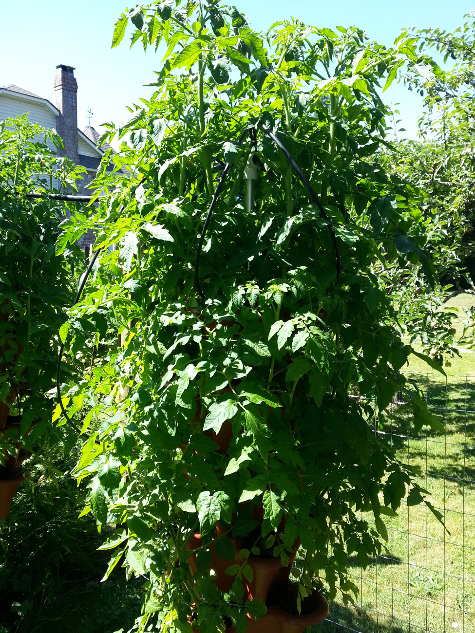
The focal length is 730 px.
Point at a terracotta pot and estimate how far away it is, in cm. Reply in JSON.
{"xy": [261, 568], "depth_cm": 184.6}
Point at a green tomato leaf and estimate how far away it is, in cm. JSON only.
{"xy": [257, 432], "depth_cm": 161.8}
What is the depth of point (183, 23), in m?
1.906
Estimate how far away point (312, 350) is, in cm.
166.1
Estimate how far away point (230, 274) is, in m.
1.885
